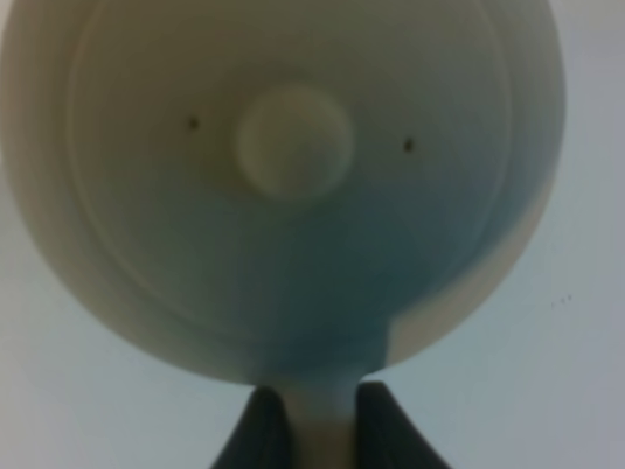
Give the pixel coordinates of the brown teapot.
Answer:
[277, 153]

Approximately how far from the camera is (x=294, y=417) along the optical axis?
0.350 feet

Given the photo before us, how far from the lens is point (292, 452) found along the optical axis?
105mm

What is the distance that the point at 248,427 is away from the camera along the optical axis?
0.327 ft

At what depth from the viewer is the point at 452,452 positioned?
28.3 cm

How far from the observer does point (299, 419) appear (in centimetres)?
10.8

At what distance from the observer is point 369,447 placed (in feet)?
0.32
